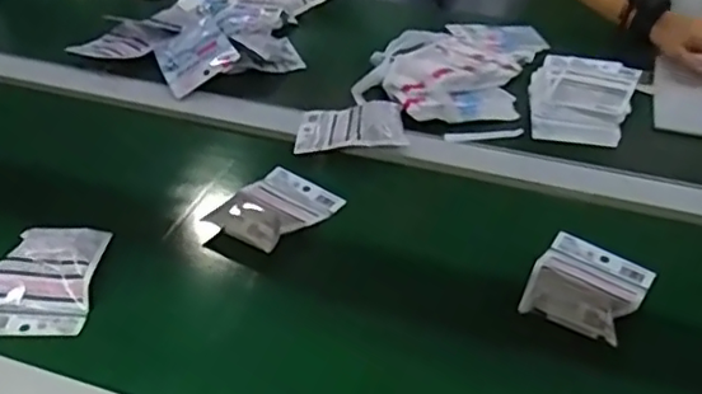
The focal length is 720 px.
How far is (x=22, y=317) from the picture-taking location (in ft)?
2.110

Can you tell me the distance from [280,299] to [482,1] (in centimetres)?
92.4

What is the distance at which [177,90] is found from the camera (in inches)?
37.09

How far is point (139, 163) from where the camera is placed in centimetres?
111.9

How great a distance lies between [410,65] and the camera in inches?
37.27

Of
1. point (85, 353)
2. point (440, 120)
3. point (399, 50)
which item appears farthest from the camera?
point (399, 50)

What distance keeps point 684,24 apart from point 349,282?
1.886ft

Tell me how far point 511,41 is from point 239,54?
0.415 metres

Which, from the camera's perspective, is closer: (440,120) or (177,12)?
(440,120)

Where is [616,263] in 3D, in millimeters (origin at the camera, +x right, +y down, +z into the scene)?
(261, 66, 707)

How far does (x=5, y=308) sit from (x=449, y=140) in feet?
1.681

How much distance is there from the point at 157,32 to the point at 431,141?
0.453 metres

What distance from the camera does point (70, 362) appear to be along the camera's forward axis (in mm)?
714

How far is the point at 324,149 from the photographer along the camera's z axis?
839 mm

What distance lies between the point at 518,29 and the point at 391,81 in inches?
12.42

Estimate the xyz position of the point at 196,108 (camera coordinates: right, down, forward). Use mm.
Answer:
(-201, -115, 936)

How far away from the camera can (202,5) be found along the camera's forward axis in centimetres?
109.0

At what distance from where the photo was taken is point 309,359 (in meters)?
0.824

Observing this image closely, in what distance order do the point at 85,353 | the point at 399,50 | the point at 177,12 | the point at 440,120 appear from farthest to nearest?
the point at 177,12 > the point at 399,50 > the point at 440,120 > the point at 85,353

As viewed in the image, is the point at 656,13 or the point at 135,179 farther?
the point at 135,179

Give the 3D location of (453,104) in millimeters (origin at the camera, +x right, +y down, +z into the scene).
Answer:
(127, -115, 892)

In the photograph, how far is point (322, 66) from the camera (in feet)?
4.870

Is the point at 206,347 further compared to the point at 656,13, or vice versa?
the point at 656,13
